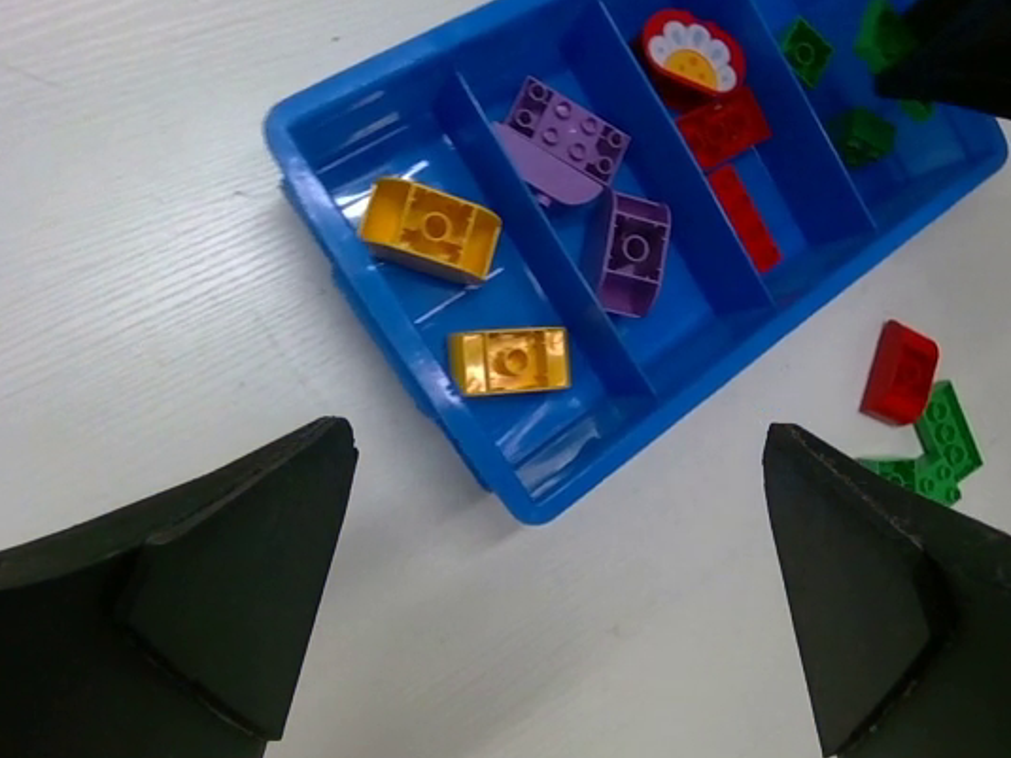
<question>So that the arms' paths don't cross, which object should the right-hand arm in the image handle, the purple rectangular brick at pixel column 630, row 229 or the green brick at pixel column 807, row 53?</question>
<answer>the green brick</answer>
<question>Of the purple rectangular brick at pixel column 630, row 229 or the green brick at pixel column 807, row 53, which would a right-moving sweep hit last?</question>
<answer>the green brick</answer>
